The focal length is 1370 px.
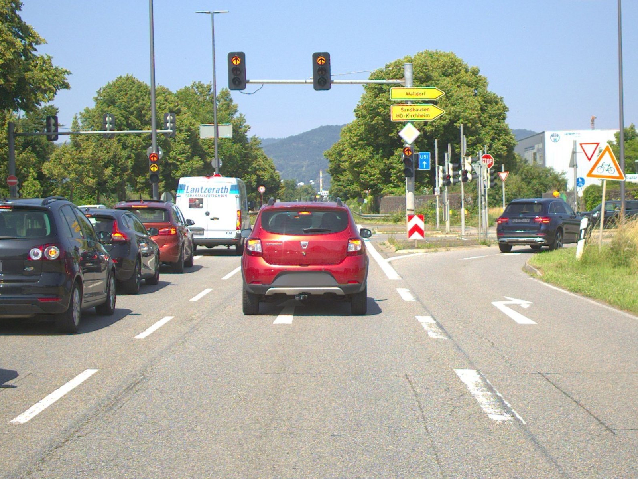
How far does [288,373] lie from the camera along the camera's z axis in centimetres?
1229

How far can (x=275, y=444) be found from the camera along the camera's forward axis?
8.73m

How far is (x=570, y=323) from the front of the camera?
17332 millimetres

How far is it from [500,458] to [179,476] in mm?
1935

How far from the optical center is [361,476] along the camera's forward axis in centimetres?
773

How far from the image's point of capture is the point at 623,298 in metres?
21.1

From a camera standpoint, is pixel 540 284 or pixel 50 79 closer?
pixel 540 284

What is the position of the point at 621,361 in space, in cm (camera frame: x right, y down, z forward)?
(292, 117, 1320)

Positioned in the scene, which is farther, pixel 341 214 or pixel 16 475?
pixel 341 214

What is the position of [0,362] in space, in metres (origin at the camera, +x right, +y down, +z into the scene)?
(-3.05, 1.17, 13.15)

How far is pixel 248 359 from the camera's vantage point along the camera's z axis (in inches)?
530

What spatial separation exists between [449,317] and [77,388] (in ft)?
25.8

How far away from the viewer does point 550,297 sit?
2201cm

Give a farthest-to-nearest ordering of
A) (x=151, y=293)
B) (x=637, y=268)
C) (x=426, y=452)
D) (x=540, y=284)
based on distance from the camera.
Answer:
(x=637, y=268) > (x=540, y=284) > (x=151, y=293) > (x=426, y=452)

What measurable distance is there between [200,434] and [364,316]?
9.32 meters

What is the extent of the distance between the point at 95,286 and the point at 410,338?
3.89 meters

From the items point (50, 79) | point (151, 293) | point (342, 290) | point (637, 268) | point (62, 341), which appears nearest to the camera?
point (62, 341)

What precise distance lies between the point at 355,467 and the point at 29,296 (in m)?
8.26

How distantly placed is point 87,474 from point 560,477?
2.68 metres

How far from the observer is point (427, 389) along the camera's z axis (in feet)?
37.1

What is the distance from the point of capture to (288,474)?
776 centimetres

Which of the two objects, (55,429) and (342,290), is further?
(342,290)

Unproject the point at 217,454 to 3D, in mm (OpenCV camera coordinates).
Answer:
(-622, 1300, 8342)
